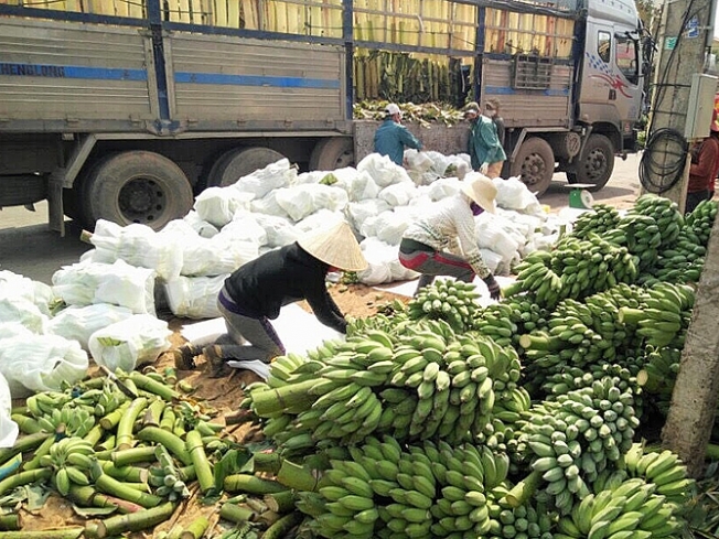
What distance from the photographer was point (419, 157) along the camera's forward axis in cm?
948

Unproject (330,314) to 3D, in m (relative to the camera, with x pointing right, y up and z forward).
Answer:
(-0.21, -0.32, 4.04)

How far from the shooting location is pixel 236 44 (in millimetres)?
7935

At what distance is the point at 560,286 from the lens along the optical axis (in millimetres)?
2910

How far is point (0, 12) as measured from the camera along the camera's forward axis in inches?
245

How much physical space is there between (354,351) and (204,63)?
6.54 meters

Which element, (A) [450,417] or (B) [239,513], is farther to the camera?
(B) [239,513]

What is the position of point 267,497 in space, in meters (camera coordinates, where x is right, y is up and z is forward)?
(-0.42, -1.04, 2.60)

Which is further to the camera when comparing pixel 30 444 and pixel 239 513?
pixel 30 444

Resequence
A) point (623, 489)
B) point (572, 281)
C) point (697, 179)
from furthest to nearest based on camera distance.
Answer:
point (697, 179) > point (572, 281) > point (623, 489)

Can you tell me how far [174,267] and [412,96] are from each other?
7919mm

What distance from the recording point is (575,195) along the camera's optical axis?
9.23m

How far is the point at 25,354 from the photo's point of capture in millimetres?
3893

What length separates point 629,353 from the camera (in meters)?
2.69

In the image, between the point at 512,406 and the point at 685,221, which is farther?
the point at 685,221

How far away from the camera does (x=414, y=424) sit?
2.16 metres

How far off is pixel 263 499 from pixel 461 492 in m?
1.10

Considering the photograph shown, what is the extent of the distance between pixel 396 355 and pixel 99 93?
6.34 metres

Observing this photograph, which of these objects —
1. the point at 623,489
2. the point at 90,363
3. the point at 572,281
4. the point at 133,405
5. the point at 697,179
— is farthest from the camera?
the point at 697,179

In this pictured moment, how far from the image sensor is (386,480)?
83.9 inches

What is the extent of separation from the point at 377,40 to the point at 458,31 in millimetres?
1824

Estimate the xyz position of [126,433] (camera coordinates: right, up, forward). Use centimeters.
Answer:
(-133, -93, 322)

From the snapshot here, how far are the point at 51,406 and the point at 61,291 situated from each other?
156 cm
